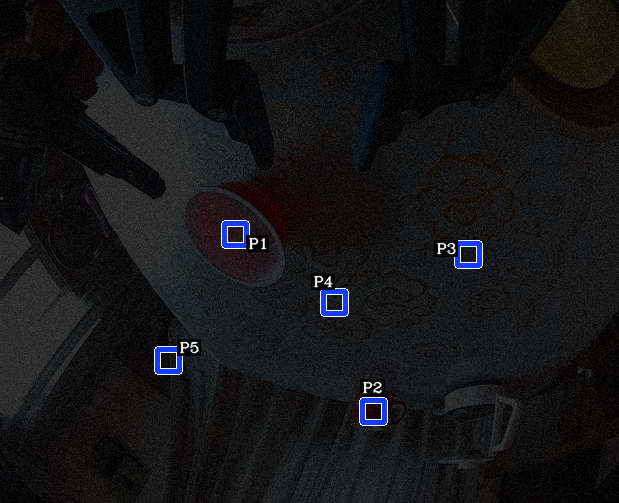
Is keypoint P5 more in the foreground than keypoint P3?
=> no
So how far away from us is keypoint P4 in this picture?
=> 325 mm
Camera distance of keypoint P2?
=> 462 mm
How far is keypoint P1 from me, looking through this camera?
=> 277 mm
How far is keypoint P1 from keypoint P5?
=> 2570 mm
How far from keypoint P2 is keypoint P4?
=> 335 mm
